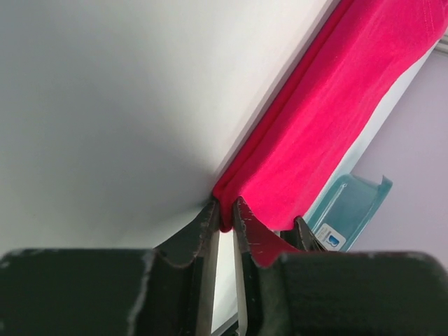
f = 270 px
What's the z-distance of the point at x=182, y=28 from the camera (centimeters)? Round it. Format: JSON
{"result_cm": 8}
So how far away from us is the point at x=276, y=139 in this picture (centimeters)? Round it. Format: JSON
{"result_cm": 15}
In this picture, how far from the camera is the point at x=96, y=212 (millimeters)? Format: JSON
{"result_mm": 91}
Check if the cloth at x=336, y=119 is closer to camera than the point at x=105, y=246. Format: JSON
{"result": false}
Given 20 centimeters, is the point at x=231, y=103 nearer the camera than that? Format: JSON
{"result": true}
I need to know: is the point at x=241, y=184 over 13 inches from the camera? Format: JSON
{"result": false}
